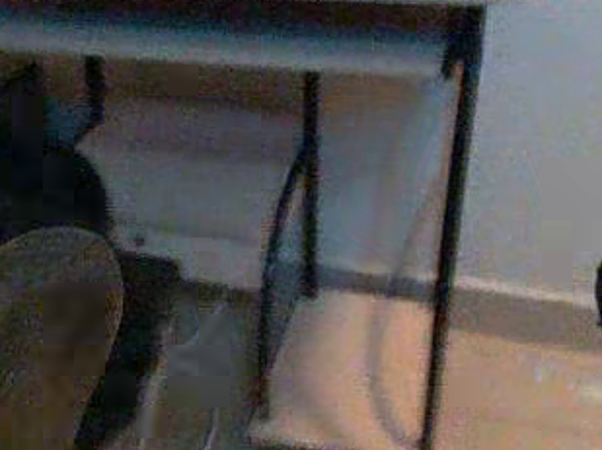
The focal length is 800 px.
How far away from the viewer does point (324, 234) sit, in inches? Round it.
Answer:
about 51 inches
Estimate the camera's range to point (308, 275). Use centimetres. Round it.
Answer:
about 129 centimetres
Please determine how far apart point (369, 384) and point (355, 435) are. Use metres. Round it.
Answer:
about 0.09 metres
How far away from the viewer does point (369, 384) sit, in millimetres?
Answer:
about 1147 millimetres
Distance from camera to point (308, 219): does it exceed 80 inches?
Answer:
nope
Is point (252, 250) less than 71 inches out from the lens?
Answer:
yep
